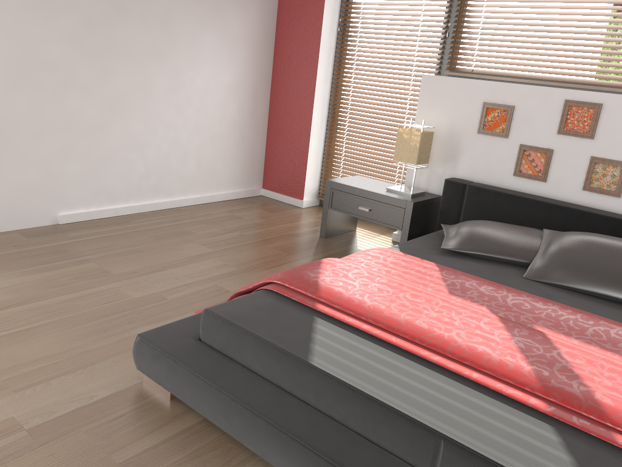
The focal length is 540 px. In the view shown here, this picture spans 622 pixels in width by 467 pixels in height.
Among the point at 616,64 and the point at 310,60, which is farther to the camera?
the point at 310,60

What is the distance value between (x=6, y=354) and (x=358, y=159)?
10.1 feet

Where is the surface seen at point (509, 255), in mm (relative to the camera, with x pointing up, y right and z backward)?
(-108, 996, -2705)

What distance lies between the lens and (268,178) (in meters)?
4.89

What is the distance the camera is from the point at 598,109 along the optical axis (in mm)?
3031

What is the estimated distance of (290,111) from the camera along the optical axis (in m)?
4.60

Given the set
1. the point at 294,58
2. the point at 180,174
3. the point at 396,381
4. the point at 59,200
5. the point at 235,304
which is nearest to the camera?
the point at 396,381

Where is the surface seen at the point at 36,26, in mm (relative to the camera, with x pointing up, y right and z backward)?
(1196, -1590, -3116)

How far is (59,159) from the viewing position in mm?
3430

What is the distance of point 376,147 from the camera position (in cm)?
434

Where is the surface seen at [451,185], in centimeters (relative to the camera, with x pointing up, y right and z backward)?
(31, 91, -347)

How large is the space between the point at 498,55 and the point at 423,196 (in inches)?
42.4

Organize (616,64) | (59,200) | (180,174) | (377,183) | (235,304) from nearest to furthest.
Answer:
(235,304), (616,64), (59,200), (377,183), (180,174)

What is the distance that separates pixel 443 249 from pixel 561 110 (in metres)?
1.15

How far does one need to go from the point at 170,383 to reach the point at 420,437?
0.86m

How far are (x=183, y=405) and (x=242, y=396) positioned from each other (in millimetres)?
343

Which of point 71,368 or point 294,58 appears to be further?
point 294,58

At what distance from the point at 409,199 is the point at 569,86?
1.20m

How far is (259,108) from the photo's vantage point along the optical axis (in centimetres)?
466

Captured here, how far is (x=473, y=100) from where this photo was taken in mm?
3483

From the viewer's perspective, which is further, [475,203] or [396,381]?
[475,203]

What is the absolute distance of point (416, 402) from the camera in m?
1.46

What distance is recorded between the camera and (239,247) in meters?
3.48
